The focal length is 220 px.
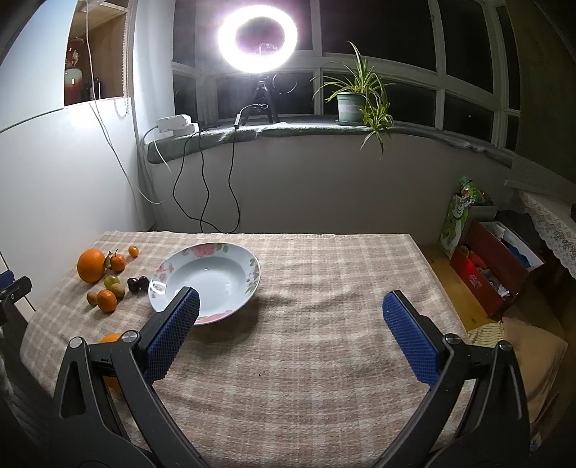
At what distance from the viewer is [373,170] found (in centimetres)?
67.0

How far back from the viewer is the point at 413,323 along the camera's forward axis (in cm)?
7.7

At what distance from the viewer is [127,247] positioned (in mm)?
427

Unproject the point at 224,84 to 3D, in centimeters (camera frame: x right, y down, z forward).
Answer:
(-43.1, -95.2, 121.3)

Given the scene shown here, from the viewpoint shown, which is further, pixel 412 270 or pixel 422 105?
pixel 422 105

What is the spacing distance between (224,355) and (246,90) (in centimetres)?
148.5

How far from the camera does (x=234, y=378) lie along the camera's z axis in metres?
0.20

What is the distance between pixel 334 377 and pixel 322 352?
0.04 meters

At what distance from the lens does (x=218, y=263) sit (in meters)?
0.37

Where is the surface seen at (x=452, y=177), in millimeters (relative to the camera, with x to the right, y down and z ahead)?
(613, -187, 657)

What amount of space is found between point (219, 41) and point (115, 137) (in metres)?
0.48

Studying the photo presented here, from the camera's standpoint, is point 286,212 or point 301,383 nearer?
point 301,383

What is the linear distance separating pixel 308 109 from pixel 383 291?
128.9cm

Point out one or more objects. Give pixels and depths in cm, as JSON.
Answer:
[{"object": "empty plate", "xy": [248, 284], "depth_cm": 30.8}]

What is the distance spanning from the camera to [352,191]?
708 millimetres

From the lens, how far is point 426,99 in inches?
44.96

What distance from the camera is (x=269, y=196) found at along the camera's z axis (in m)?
0.73
